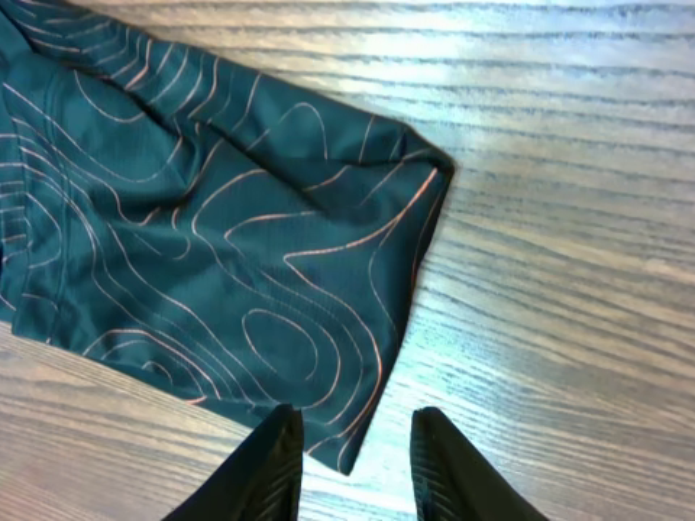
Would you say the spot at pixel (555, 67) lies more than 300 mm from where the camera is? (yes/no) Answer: no
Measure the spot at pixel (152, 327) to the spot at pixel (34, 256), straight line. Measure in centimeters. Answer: Estimated: 8.4 cm.
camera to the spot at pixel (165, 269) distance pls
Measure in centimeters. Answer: About 24.9 cm from the camera.
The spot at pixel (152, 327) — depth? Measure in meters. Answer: Close to 0.266 m.
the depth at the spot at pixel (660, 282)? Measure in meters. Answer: 0.183 m.
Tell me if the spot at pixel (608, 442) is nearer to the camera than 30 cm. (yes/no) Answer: yes
